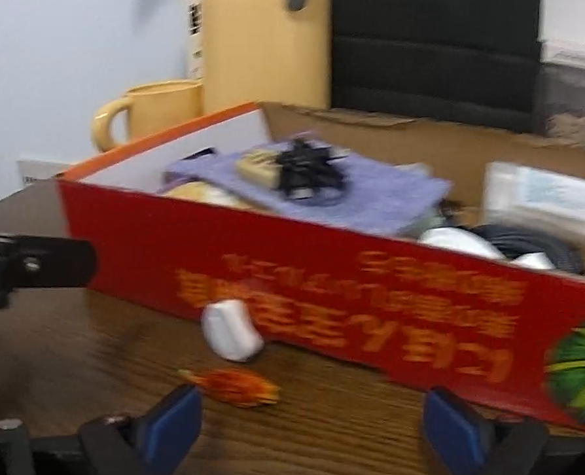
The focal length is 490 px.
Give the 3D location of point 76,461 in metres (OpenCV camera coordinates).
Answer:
(-0.042, 0.042, 0.079)

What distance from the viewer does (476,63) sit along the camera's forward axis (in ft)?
1.609

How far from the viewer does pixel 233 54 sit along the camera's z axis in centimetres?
46.9

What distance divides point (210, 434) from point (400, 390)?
0.082 meters

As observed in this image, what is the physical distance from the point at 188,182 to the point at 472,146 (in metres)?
0.222

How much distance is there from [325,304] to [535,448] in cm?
12.9

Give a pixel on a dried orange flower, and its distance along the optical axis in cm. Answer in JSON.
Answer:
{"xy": [234, 385], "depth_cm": 19.2}

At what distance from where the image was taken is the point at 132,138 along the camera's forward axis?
0.536 m

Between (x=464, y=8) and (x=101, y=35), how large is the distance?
73.7cm

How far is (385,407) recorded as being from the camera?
7.51 inches

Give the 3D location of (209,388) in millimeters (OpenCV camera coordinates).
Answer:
(-36, 63, 196)

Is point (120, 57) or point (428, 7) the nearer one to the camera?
point (428, 7)

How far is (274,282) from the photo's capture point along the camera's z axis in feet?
0.678

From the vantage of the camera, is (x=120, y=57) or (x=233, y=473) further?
(x=120, y=57)

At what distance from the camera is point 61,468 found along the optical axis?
3.10 inches

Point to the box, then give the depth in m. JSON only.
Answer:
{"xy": [378, 290], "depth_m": 0.184}

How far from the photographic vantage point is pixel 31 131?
112.7cm

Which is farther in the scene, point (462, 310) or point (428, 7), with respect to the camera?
point (428, 7)

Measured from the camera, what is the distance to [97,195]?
23.6 cm
